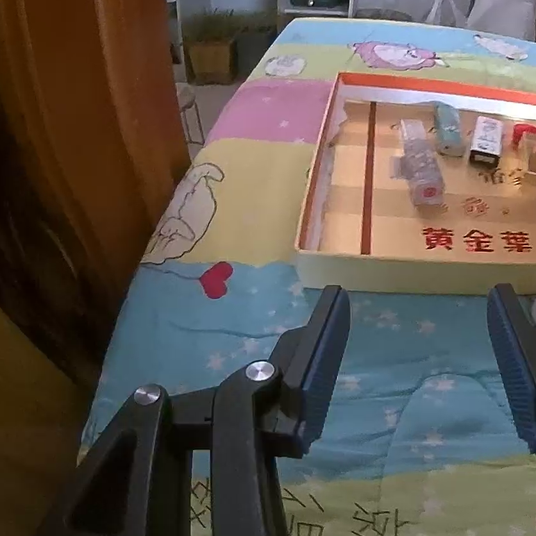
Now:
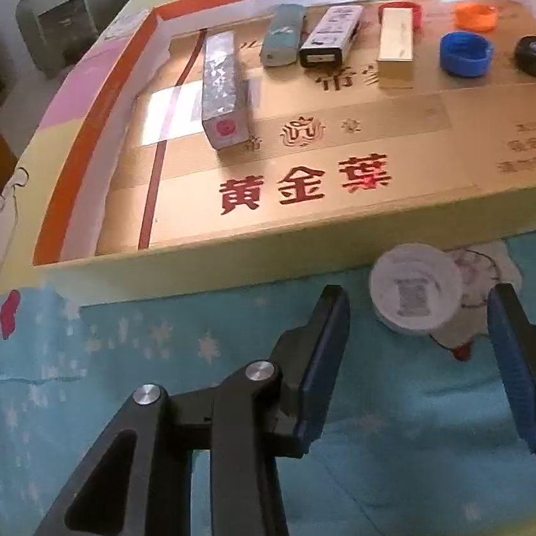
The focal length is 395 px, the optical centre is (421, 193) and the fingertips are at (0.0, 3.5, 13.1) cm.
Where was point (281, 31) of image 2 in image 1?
[451, 129]
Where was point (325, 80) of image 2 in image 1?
[485, 175]
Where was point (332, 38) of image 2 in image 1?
[491, 146]
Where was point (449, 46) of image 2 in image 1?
out of view
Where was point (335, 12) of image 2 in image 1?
[484, 122]
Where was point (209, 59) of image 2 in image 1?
[408, 139]
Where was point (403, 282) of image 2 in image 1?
out of view
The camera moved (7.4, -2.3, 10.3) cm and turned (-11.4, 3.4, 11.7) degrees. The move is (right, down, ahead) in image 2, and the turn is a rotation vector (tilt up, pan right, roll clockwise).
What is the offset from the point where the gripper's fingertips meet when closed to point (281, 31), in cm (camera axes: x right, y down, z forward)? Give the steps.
Same point in image 1: (451, 129)
Lens distortion: too large to triangulate
Depth ≈ 21.8 cm
Right of the camera ≈ -8.7 cm
Down from the camera ≈ -10.0 cm
Offset = (right, down, depth) - fingertips = (-8.7, -10.0, 21.8) - (0.0, 3.5, 13.1) = (-8.7, -13.5, 8.7) cm
Is that point where the fingertips would close? no
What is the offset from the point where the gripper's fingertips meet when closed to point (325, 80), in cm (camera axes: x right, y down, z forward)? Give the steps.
Same point in image 1: (485, 175)
Lens distortion: small
With the camera's turn undone = (485, 175) rotated by (11.4, -3.4, -11.7) degrees = (450, 85)
Disparity in x = 450 - 325 = 125 px
Pixels from centre = 450 - 421 = 29 px
Depth = (focal length × move right - pixels from centre × move ahead) / disparity = (395 × 7.4 - 29 × 10.3) / 125 = (2923 - 298.7) / 125 = 2624.3 / 125 = 21.0 cm
Right of the camera ≈ -5.4 cm
Down from the camera ≈ -6.3 cm
Offset = (right, down, depth) - fingertips = (-5.4, -6.3, 21.0) - (0.0, 3.5, 13.1) = (-5.4, -9.8, 7.9) cm
Is that point where the fingertips would close? no
